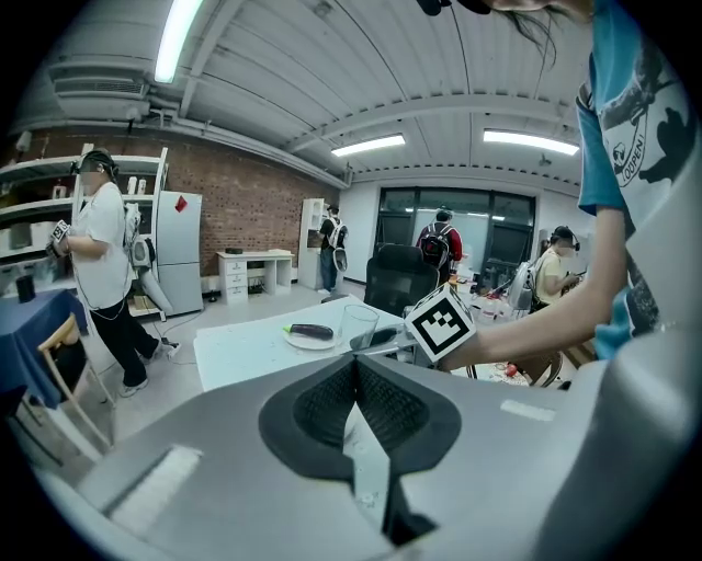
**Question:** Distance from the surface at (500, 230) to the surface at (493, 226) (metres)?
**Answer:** About 0.18 meters.

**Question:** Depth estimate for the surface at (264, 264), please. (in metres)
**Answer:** About 2.82 meters.

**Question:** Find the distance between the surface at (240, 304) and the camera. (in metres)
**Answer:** About 2.17 meters.

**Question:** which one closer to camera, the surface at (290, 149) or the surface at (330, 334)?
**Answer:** The surface at (330, 334).

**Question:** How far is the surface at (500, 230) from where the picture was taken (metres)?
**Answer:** About 2.64 meters.

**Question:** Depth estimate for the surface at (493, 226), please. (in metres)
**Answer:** About 2.71 meters.

